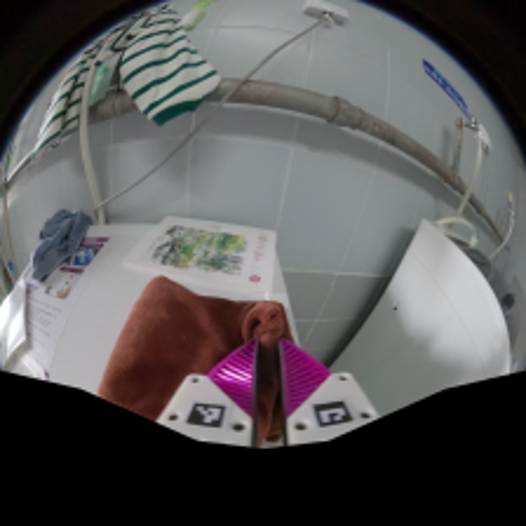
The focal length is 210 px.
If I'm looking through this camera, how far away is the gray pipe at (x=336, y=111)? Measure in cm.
It's roughly 24.3 cm from the lens.
